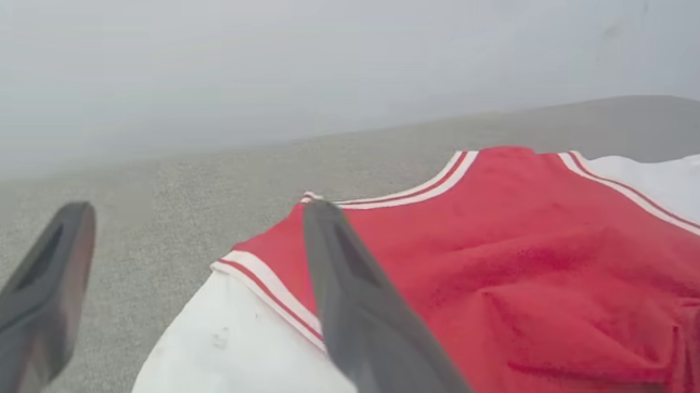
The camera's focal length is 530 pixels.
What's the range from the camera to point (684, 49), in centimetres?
93.8 centimetres from the camera.

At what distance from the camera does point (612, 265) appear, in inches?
13.6 inches, roughly.

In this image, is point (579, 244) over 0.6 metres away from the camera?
no

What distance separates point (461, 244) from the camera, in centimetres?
Roughly 33.8 centimetres.

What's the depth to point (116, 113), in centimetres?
The depth is 51.3 centimetres.

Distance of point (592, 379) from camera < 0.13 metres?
no

